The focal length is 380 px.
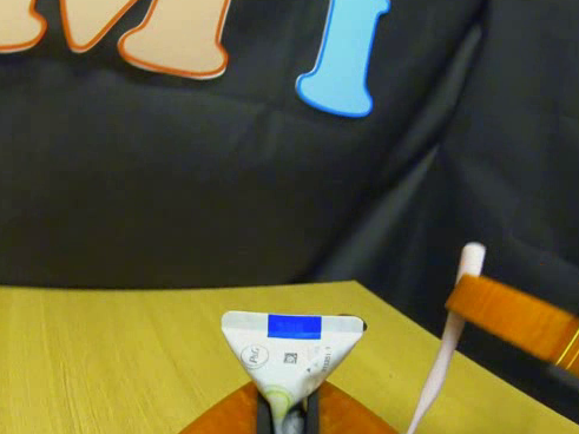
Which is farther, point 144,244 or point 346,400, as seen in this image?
point 144,244

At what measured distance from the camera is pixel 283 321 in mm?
130

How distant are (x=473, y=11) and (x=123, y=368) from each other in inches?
42.59

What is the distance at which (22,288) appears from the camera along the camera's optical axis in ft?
1.387

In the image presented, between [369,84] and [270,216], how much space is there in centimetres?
32.5

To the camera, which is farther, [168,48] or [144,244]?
[144,244]

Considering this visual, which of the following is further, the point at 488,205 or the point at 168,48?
the point at 488,205

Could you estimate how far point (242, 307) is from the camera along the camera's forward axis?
56.6cm

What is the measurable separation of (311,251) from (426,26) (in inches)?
23.18

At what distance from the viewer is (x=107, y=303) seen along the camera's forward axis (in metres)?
0.460

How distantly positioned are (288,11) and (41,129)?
39.5 cm

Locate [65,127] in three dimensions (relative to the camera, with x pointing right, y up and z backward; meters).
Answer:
(-0.267, 0.123, -0.383)

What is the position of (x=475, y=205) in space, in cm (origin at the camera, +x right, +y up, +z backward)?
(39.7, 3.0, -73.8)

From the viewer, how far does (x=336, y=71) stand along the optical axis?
589mm

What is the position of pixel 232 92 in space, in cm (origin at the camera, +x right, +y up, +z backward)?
(-7.9, 19.8, -49.9)

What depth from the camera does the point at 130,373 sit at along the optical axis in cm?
34.1

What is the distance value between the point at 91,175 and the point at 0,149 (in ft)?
0.418

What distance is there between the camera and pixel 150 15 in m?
0.383

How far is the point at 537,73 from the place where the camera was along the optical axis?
0.675 meters

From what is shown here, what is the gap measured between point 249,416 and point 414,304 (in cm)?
82.0

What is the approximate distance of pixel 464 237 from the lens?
75.1 cm

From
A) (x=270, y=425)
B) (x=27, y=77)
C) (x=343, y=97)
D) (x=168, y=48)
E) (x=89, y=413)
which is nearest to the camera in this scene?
(x=270, y=425)

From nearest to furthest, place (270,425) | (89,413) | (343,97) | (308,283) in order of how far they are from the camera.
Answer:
(270,425) < (89,413) < (343,97) < (308,283)
